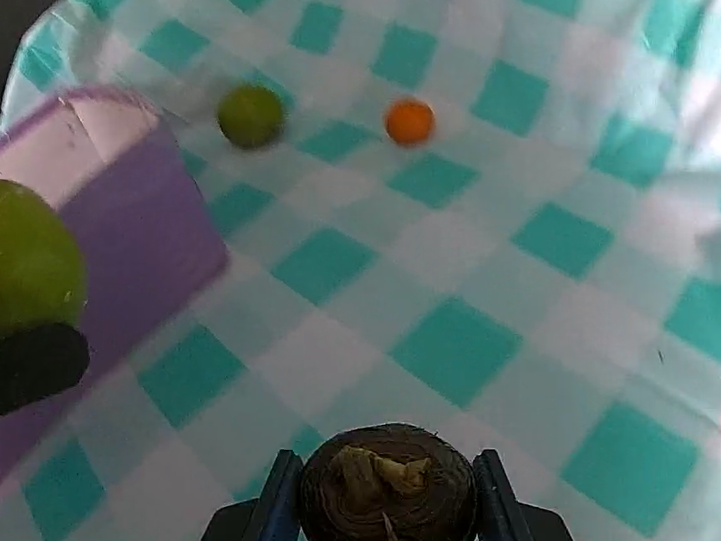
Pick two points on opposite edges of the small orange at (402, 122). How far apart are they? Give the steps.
Real size ≈ 4.3 cm
Edges: (383, 125), (435, 118)
Apparent size = √((435 − 383)² + (125 − 118)²) = 52 px
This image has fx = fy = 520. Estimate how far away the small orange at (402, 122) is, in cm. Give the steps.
Distance = focal length × real size / apparent size = 520 × 4.3 / 52 = 43.0 cm
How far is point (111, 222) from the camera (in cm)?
26.4
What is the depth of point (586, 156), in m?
0.369
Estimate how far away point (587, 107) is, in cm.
36.0
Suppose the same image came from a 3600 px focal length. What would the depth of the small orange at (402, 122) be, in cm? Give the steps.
Distance = focal length × real size / apparent size = 3600 × 4.3 / 52 = 297.7 cm
